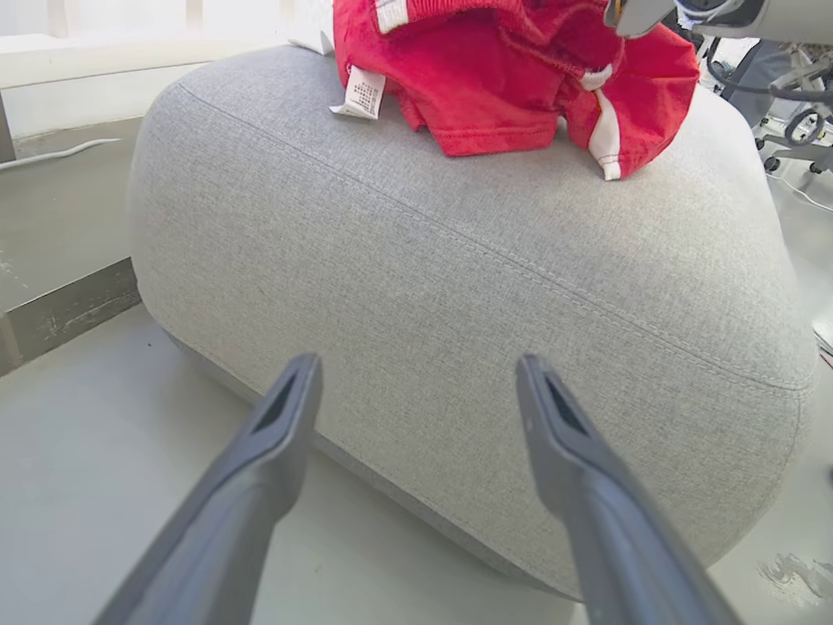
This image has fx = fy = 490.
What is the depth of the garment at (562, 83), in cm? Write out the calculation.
Real size ≈ 25.0 cm
Edge pixels: (336, 50), (690, 102)
Size in pixels = √((690 − 336)² + (102 − 50)²) = 358 px
Depth = focal length × real size / size in pixels = 490 × 25.0 / 358 = 34.2 cm
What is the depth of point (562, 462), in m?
0.080
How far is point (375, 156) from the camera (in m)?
0.320
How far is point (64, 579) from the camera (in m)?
0.373
